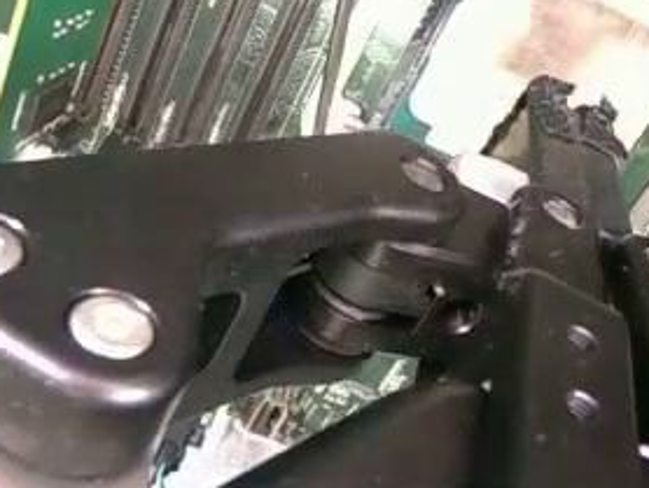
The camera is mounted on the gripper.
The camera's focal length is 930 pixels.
the point at (x=236, y=22) z distance from camera: 179 millimeters
camera-nearest of the point at (x=633, y=213) and the point at (x=612, y=246): The point at (x=612, y=246)
depth reading for the point at (x=187, y=54): 185 millimeters
viewer distance to the point at (x=78, y=316): 72 millimeters
the point at (x=519, y=472) depth (from camera): 70 millimeters
depth to the point at (x=423, y=447): 77 millimeters
